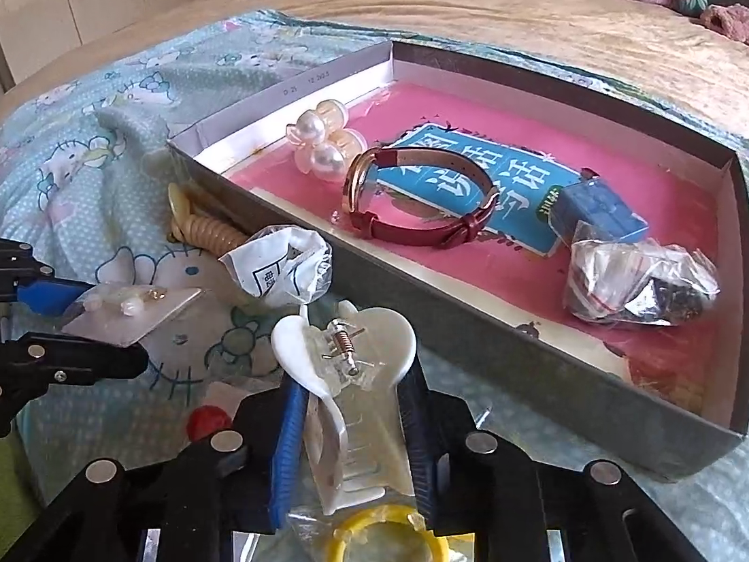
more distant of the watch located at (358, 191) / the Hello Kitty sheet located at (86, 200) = Hello Kitty sheet
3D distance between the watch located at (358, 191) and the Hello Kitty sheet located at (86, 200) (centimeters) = 21.4
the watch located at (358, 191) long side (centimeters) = 7.2
